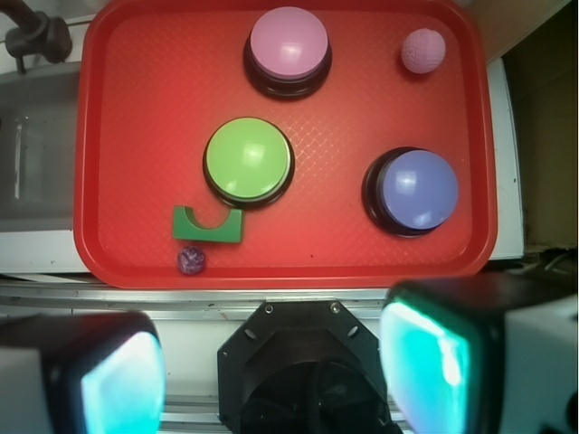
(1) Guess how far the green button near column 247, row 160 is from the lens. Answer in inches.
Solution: Around 10.4 inches.
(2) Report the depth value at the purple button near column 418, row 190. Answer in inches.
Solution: Around 10.3 inches.
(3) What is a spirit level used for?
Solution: A spirit level is used to check whether a surface is level or upright.
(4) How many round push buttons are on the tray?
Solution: There are three round push buttons on the tray.
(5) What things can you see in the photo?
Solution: Tray, round buttons, balls, green block, gripper, sink and tap
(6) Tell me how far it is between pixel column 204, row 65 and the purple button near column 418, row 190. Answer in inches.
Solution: Around 9.6 inches.
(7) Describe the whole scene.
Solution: A red tray with a few colourful buttons, a green block with a curved notch and two small balls sits beside a grey sink with a tap. Part of a black gripper shows at the bottom, with bright blue-green light on its two sides.
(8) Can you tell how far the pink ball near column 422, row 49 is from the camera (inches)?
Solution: Around 10.7 inches.
